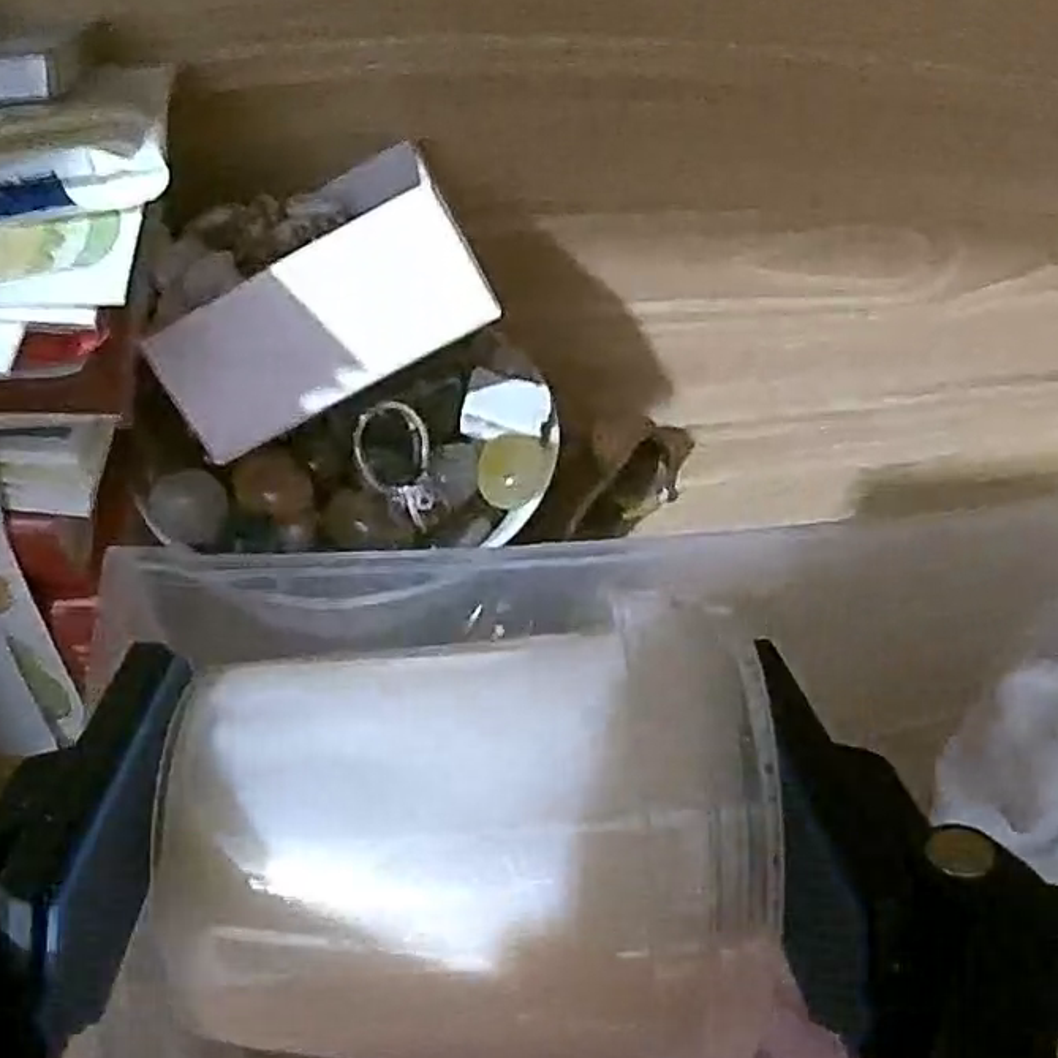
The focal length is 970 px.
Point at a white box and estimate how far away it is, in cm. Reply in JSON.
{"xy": [321, 317], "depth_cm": 19.7}
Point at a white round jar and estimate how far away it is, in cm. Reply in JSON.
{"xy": [472, 846], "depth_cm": 9.2}
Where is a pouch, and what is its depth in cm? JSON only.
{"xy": [1035, 745], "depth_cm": 14.2}
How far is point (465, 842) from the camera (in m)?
0.09
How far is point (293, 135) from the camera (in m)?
0.24
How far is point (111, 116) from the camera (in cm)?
17.2
